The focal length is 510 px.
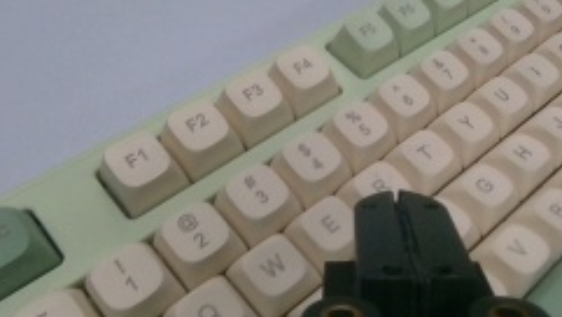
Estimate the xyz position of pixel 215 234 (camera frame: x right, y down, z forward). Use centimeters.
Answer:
(-1.6, 1.9, 12.9)

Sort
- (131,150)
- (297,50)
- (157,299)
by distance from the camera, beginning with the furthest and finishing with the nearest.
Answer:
(297,50) → (131,150) → (157,299)

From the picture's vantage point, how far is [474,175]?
142mm

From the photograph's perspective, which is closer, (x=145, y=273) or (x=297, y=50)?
(x=145, y=273)

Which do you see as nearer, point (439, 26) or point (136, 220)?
point (136, 220)

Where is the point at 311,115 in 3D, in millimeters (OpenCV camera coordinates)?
(10, -13, 160)

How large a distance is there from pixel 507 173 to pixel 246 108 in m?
0.079

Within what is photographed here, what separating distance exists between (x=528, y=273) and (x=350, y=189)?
5.2cm

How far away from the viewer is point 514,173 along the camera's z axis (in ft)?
0.468

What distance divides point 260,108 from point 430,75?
0.056 metres

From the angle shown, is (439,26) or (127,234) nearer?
(127,234)

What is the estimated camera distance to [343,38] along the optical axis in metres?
0.173

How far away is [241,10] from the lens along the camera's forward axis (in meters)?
0.245

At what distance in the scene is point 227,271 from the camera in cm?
12.9

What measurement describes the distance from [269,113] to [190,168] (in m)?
0.028

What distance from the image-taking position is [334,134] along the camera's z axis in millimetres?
149

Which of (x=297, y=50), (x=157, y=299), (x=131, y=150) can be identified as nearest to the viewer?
(x=157, y=299)

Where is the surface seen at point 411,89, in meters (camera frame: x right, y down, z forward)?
(0.041, -0.022, 0.158)

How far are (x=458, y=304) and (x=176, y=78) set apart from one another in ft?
0.558

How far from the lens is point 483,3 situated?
194mm

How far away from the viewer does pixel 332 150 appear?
144mm

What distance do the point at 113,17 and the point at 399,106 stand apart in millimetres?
149

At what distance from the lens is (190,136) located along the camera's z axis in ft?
0.475
